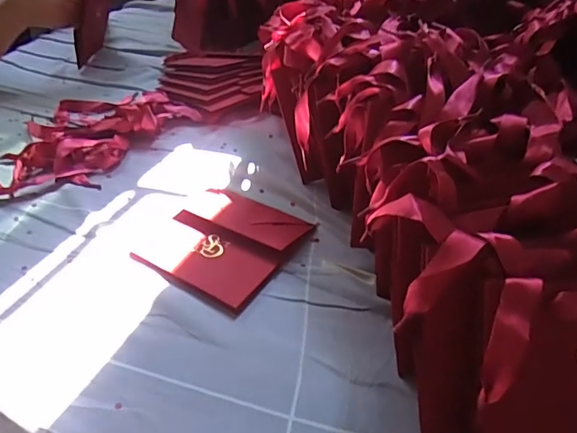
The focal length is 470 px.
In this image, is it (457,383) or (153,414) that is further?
(153,414)

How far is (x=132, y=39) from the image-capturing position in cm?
100.0

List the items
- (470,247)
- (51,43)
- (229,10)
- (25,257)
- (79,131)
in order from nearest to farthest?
1. (470,247)
2. (25,257)
3. (79,131)
4. (229,10)
5. (51,43)

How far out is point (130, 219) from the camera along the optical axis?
514 mm

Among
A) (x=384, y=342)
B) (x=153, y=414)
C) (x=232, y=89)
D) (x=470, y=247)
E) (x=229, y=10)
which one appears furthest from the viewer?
(x=229, y=10)

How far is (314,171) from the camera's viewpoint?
56.9 centimetres

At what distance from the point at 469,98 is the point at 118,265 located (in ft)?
1.20

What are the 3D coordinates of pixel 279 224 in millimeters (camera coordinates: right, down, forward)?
(-10, 9, 500)

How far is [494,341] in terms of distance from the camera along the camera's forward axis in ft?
0.90

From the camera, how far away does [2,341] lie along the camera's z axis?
39.7 centimetres

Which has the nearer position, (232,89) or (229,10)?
(232,89)

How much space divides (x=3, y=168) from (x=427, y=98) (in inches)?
21.16

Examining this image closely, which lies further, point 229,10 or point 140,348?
point 229,10

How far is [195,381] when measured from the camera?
368mm

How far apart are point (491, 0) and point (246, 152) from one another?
2.570 feet

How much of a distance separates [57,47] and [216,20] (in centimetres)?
35.6

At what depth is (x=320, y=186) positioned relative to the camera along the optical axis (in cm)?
55.8

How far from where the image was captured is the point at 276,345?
0.39 m

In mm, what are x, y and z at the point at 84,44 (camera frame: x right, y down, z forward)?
(-375, -316, 856)

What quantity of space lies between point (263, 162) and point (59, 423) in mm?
377

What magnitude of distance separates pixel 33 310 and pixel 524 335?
400 millimetres

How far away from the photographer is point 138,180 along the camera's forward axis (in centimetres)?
58.0

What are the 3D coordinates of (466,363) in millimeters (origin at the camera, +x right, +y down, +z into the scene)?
(118, 97, 309)
